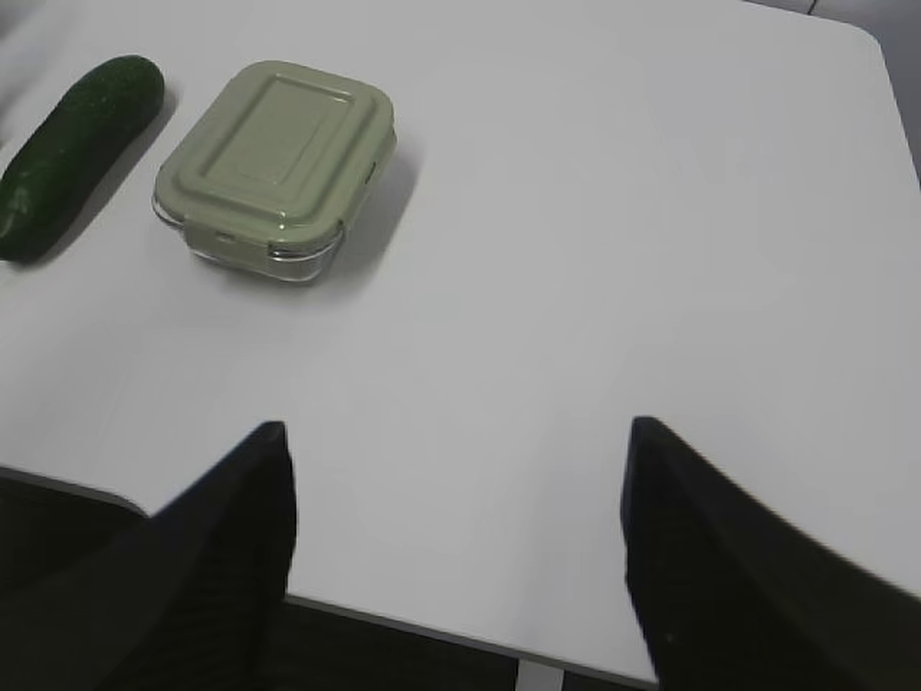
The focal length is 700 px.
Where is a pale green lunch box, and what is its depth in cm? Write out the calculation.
Pixel: (264, 187)
Edge pixels: (199, 122), (359, 211)
Apparent size = sqrt((359 - 199)^2 + (211 - 122)^2) = 183 px
Real size: about 10.5 cm
Depth = focal length * real size / apparent size = 700 * 10.5 / 183 = 40.2 cm
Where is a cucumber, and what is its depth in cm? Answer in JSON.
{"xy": [107, 108], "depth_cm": 43.6}
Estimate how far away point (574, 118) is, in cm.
53.9
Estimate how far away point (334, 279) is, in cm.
42.4
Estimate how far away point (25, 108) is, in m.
0.477
